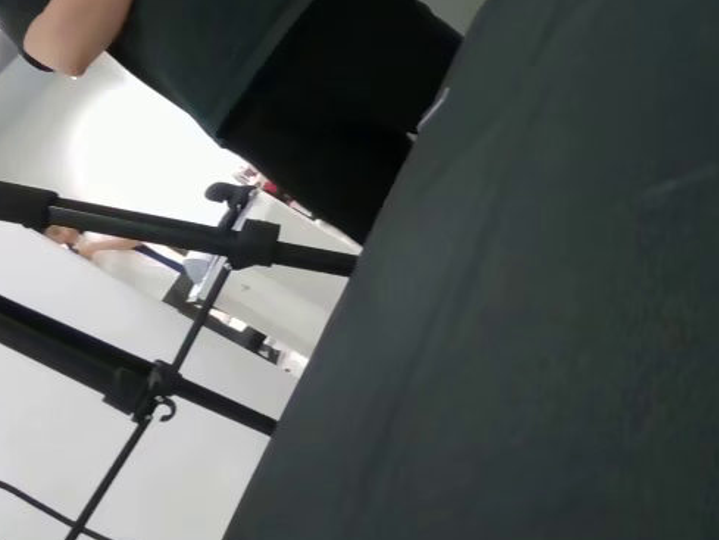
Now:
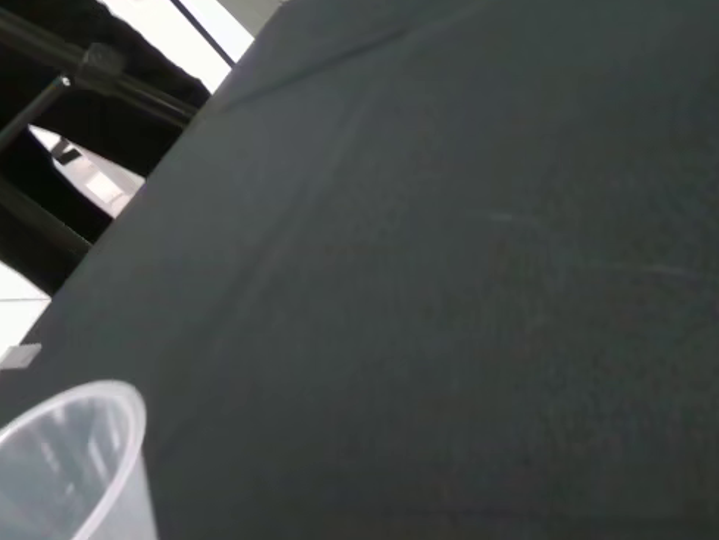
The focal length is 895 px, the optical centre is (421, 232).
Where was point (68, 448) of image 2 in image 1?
out of view
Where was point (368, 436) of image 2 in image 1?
[548, 534]
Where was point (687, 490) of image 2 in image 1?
out of view
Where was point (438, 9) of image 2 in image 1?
[557, 36]
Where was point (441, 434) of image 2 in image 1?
[644, 498]
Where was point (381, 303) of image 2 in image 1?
[541, 355]
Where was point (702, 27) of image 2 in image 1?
out of view
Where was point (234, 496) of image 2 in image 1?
out of view
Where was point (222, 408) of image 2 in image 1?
out of view
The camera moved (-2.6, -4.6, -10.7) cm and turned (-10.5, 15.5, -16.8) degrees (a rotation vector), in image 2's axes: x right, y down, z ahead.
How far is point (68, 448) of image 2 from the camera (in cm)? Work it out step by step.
Same point in image 1: out of view, so can't triangulate
Depth ≈ 19.4 cm
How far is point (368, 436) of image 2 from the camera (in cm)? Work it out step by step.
Same point in image 1: (548, 534)
Lens distortion: small
Corrected for the turn = (548, 534) rotated by (10.5, -15.5, 16.8) degrees = (241, 351)
Disparity in x = 241 - 368 = -127 px
Pixels from centre = 241 - 421 = -180 px
Depth = (focal length × move right - pixels from centre × move ahead) / disparity = (895 × (-2.6) - (-180) × (-10.7)) / (-127) = (-2327 - 1926) / (-127) = -4253 / (-127) = 33.5 cm
